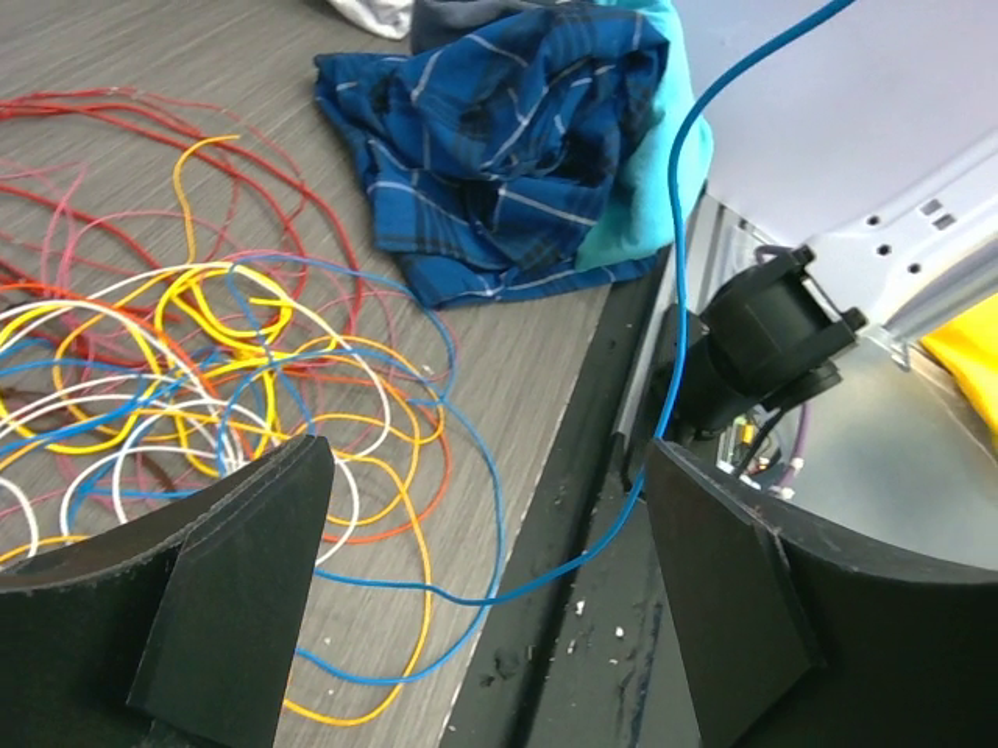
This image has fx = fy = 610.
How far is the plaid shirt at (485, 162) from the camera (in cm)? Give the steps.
True size ≈ 20.8 cm
Edge pixels: (364, 187), (643, 132)
Size in the image = √((643 − 364)² + (187 − 132)²) = 284 px
Depth = focal length × true size ÷ size in the image = 610 × 20.8 ÷ 284 = 44.7 cm
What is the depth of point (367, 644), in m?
0.298
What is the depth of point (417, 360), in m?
0.398
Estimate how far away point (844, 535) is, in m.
0.086
